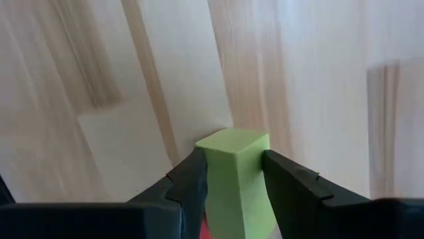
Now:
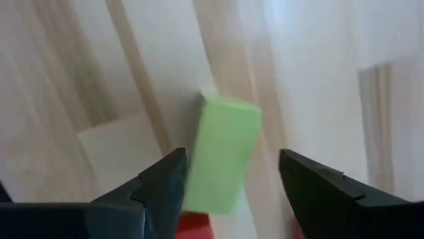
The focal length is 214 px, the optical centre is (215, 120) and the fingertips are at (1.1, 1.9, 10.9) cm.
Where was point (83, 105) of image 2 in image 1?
[85, 86]
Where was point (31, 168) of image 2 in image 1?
[28, 152]
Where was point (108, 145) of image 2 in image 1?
[109, 130]
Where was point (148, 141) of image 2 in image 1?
[150, 128]
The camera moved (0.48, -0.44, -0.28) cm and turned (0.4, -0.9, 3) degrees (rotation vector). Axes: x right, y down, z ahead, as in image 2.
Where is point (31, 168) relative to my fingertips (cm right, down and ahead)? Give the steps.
Same point in image 1: (28, 152)
Lens distortion: small
With the camera's turn undone = (28, 152) rotated by (-0.4, 0.9, -3) degrees = (36, 163)
Shift in x = 36 - 31 = 5 px, too small to triangulate
Estimated depth ≈ 12.8 cm
Right of the camera ≈ -11.2 cm
Down from the camera ≈ 2.9 cm
From the fingertips = (right, down, depth) - fingertips = (-11.2, 2.9, 12.8) - (1.1, 1.9, 10.9) = (-12.3, 1.0, 1.9) cm
Between the fingers? no
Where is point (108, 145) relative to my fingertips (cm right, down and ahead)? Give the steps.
Same point in image 1: (109, 130)
Lens distortion: small
With the camera's turn undone = (109, 130) rotated by (-0.4, 0.9, -3) degrees = (114, 137)
Shift in y = 137 - 145 = -8 px, too small to triangulate
Estimated depth ≈ 12.9 cm
Right of the camera = (x - centre x) × depth / focal length = (108 - 215) × 12.9 / 214 = -6.5 cm
Down from the camera = (y - centre y) × depth / focal length = (145 - 120) × 12.9 / 214 = 1.5 cm
From the fingertips = (right, down, depth) - fingertips = (-6.5, 1.5, 12.9) - (1.1, 1.9, 10.9) = (-7.6, -0.4, 2.0) cm
Between the fingers? no
